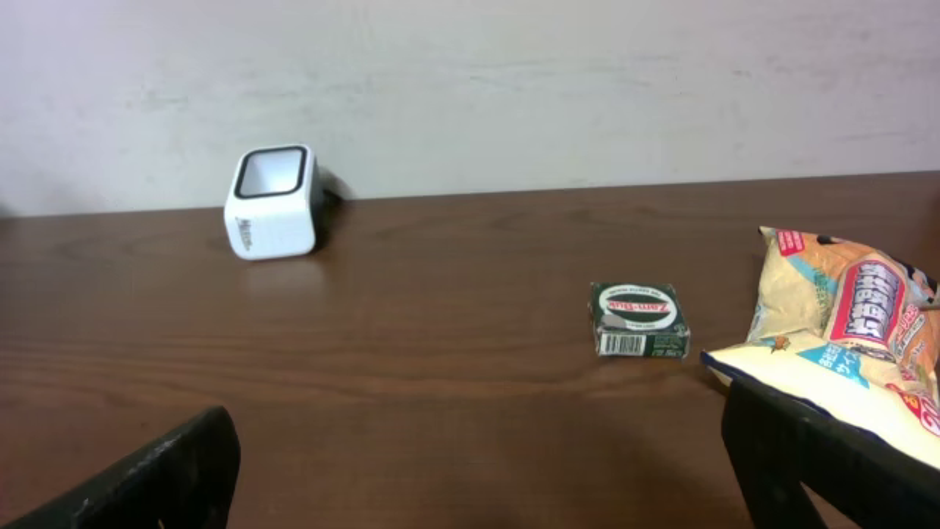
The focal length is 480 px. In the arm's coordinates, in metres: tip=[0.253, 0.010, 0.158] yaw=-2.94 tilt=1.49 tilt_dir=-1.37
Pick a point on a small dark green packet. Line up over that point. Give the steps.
Small dark green packet: at (642, 322)
Where the gripper would land: below the image
Gap right in the image ≈ 0.119 m
Gap up in the image ≈ 0.212 m
Image right, in the arm's axes = (cos(yaw), sin(yaw)) = (cos(-2.94), sin(-2.94)) = (-0.980, -0.200)
Image up, in the arm's axes = (-sin(yaw), cos(yaw)) = (0.200, -0.980)
Move = gap right * image right + gap up * image up = 0.119 * (-0.980, -0.200) + 0.212 * (0.200, -0.980) = (-0.074, -0.232) m
Goal = tip + move = (0.253, 0.010) + (-0.074, -0.232) = (0.179, -0.222) m
Length of the move = sqrt((-0.074)^2 + (-0.232)^2) = 0.244 m
Lined up to begin with (within 0.02 m)? 0.244 >= 0.02, so no
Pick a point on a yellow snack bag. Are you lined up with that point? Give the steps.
Yellow snack bag: at (852, 346)
Where the gripper would land: below the image
Gap right in the image ≈ 0.211 m
Gap up in the image ≈ 0.144 m
Image right, in the arm's axes = (cos(yaw), sin(yaw)) = (cos(-2.94), sin(-2.94)) = (-0.980, -0.200)
Image up, in the arm's axes = (-sin(yaw), cos(yaw)) = (0.200, -0.980)
Move = gap right * image right + gap up * image up = 0.211 * (-0.980, -0.200) + 0.144 * (0.200, -0.980) = (-0.178, -0.183) m
Goal = tip + move = (0.253, 0.010) + (-0.178, -0.183) = (0.075, -0.173) m
Length of the move = sqrt((-0.178)^2 + (-0.183)^2) = 0.255 m
Lined up (within 0.02 m)? 0.255 >= 0.02, so no
